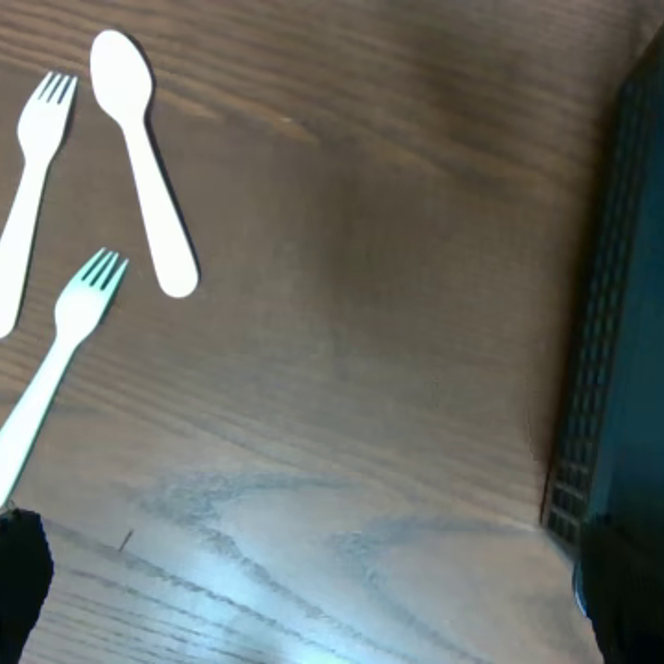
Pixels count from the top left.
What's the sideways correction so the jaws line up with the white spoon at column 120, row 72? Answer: Left by 10.9 centimetres.
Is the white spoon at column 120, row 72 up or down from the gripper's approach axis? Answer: Up.
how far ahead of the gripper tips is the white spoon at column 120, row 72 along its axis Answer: 30.9 centimetres.
